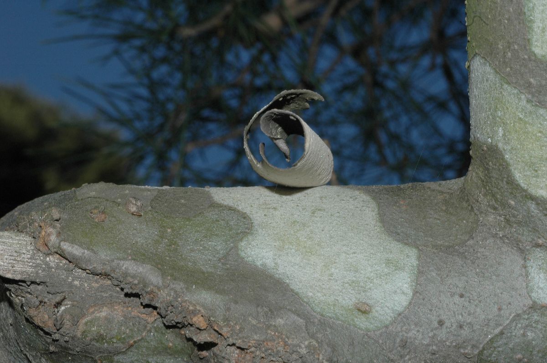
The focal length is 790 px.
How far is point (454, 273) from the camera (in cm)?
33.0
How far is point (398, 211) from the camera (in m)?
0.35
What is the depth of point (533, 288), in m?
0.33
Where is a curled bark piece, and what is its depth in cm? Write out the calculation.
Pixel: (279, 133)
Edges: (276, 96), (305, 187)
Size in pixels = √((305 − 276)² + (187 − 96)²) = 96 px
True size ≈ 4.2 cm
Depth = focal length × true size / size in pixels = 790 × 4.2 / 96 = 34.6 cm
